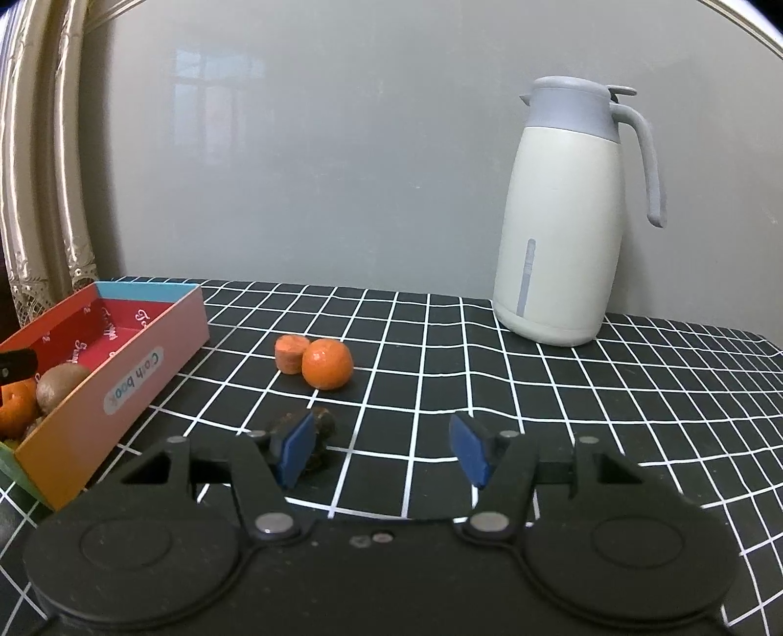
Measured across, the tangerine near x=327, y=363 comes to 0.04 m.
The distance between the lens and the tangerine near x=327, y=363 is 0.26 m.
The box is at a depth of 0.34 m.
